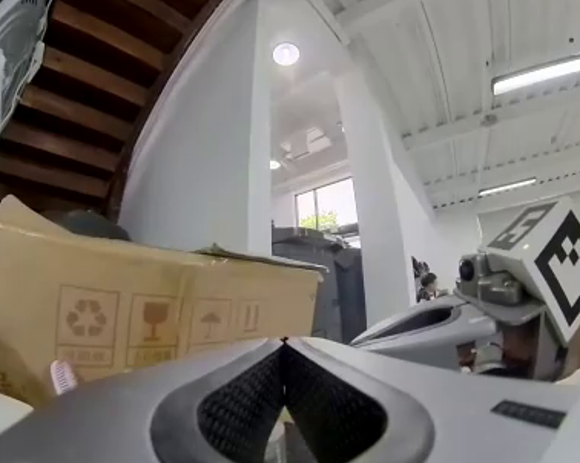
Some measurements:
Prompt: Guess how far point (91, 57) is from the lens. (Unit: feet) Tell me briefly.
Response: Roughly 3.2 ft.

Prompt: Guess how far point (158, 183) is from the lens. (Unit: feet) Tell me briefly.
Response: Roughly 4.3 ft.

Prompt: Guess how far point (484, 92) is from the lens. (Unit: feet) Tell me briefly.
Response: Roughly 5.6 ft.

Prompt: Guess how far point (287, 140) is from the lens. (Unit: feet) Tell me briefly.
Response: Roughly 9.6 ft.

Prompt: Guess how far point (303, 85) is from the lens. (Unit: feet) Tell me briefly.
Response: Roughly 6.6 ft.

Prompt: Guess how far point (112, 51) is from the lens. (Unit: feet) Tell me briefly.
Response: Roughly 3.3 ft.

